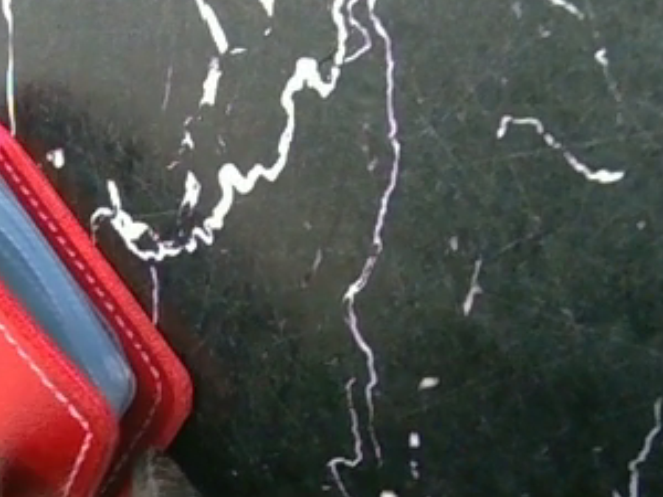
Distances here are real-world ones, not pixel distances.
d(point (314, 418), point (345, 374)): 0.9 centimeters.
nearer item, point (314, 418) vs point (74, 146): Point (314, 418).
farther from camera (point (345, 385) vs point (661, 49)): Point (345, 385).
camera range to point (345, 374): 12.1 centimeters.
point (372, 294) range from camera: 11.6 centimeters.
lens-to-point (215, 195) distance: 13.1 centimeters.
